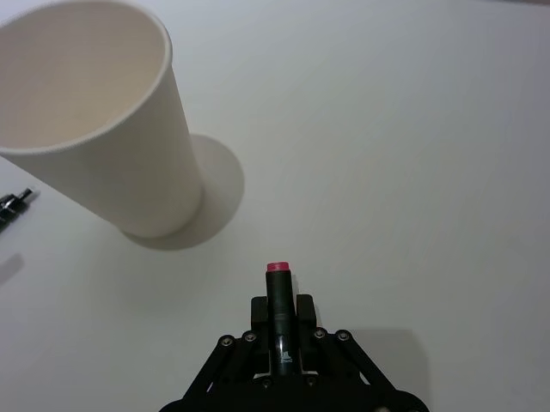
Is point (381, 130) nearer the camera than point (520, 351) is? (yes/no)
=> No
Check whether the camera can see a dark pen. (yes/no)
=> Yes
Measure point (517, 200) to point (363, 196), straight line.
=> 10.4 cm
